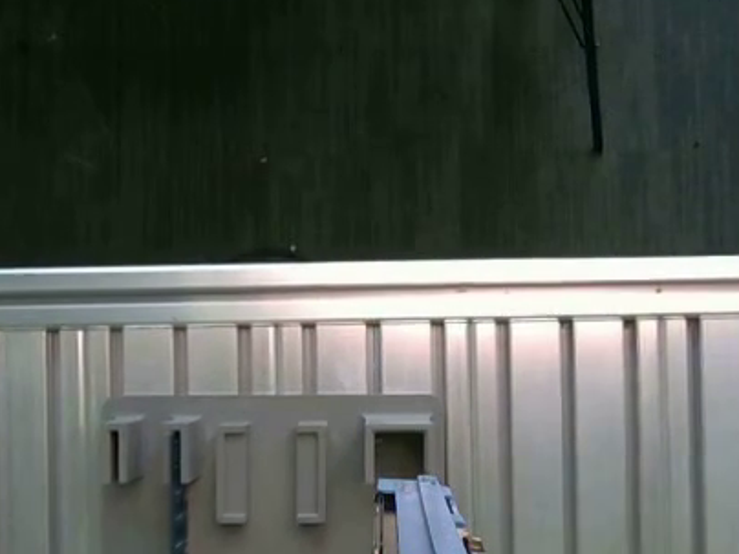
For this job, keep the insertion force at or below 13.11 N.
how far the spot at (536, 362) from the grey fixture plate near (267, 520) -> 0.6 ft.
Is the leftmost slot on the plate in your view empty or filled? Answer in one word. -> Empty
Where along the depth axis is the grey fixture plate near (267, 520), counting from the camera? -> 1.4 ft.
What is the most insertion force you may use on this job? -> 13.11 N
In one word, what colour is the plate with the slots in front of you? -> Grey
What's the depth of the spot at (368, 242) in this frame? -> 4.2 ft.
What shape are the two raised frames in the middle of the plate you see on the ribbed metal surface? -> Narrow upright rectangles
